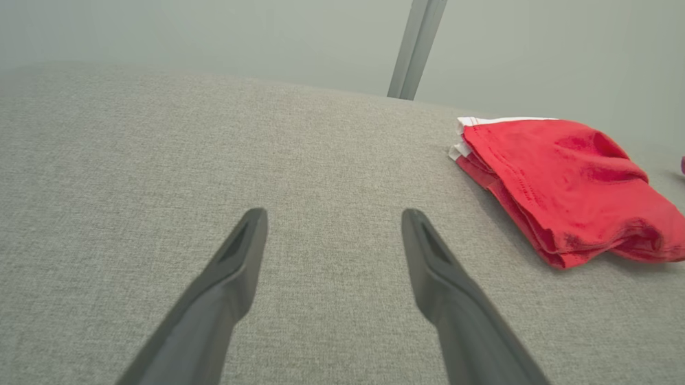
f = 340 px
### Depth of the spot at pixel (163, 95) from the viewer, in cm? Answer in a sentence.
From the viewpoint of this photo, the spot at pixel (163, 95) is 34.3 cm away.

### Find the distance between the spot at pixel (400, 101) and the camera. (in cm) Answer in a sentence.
The distance between the lens and the spot at pixel (400, 101) is 46.1 cm.

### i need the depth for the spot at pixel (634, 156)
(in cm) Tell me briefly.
The spot at pixel (634, 156) sits 46.8 cm from the camera.

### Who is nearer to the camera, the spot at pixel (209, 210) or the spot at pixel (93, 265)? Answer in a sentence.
The spot at pixel (209, 210) and the spot at pixel (93, 265) differ in depth, and the closer of them is the spot at pixel (93, 265).

